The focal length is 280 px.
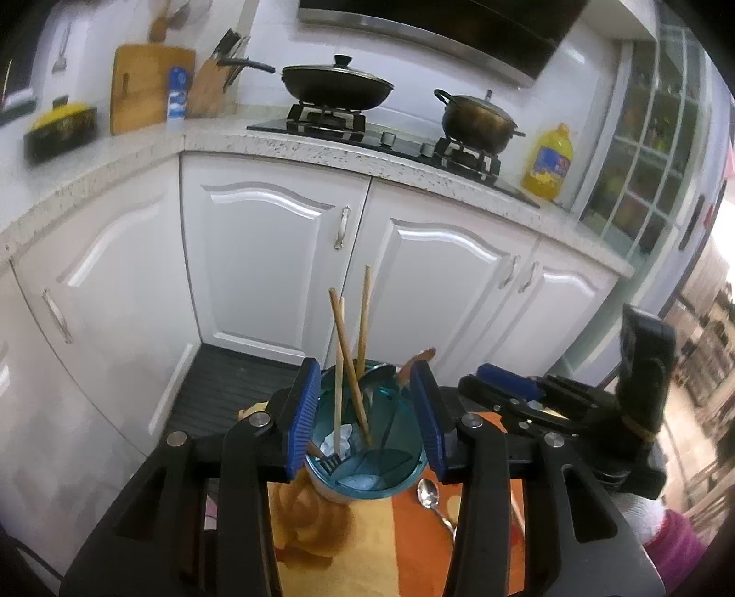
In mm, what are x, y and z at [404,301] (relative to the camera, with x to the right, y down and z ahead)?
(111, 2, 748)

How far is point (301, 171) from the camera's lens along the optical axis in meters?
0.536

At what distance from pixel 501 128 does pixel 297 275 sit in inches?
28.47

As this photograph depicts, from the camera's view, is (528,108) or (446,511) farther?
(528,108)

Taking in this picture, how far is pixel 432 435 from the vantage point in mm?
81

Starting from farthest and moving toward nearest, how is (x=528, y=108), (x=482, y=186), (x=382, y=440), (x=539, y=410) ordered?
(x=528, y=108)
(x=482, y=186)
(x=382, y=440)
(x=539, y=410)

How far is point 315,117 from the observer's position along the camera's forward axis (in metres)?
0.687

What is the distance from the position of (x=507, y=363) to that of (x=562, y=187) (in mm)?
824

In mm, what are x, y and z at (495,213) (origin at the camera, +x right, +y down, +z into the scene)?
(293, -192, 556)

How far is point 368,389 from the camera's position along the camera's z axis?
0.785 feet

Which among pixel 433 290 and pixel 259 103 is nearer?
pixel 433 290

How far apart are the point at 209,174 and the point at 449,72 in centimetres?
92.2

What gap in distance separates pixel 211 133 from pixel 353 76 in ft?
1.178

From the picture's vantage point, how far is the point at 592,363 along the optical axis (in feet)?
2.570

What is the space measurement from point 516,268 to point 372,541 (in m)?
0.683

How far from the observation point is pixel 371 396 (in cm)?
26.4

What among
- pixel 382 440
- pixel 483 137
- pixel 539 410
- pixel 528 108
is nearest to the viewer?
pixel 539 410

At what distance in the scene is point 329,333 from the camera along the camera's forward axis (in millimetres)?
834

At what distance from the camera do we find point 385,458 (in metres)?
0.239

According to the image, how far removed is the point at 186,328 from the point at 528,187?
4.503 feet

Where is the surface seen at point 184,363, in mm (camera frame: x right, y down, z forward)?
(-568, 202, 755)

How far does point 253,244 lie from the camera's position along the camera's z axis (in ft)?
2.124

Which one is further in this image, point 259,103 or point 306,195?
point 259,103
